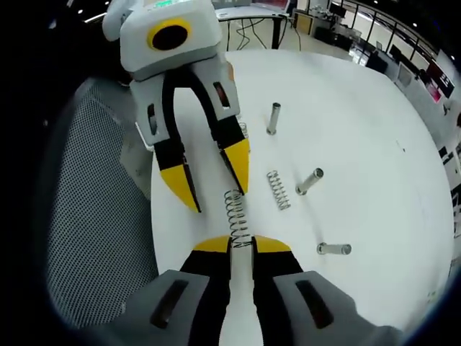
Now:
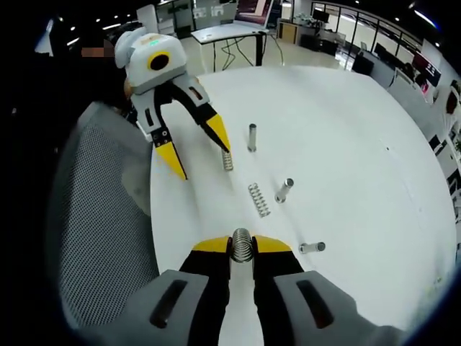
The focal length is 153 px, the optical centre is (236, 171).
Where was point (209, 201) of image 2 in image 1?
[220, 187]
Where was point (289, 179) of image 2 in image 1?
[318, 169]
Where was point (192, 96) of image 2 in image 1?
moved
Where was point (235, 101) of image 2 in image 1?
[253, 81]
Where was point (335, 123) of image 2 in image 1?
[356, 116]
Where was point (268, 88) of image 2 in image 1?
[288, 71]
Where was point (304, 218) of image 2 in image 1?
[324, 214]
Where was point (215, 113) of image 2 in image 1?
moved
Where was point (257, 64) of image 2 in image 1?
[274, 48]
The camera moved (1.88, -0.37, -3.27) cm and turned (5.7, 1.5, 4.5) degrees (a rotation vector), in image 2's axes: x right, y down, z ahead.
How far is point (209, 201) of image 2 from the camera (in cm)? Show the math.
In image 1: (220, 187)
Lens distortion: small
Without the rotation = (220, 187) rotated by (-5.7, -1.5, -4.5) degrees = (218, 204)
Disparity in x = 218 − 209 = 9 px, too small to triangulate
Estimated depth ≈ 23.6 cm
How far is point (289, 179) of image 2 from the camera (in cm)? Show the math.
In image 1: (318, 169)
Lens distortion: too large to triangulate
Estimated depth ≈ 18.1 cm
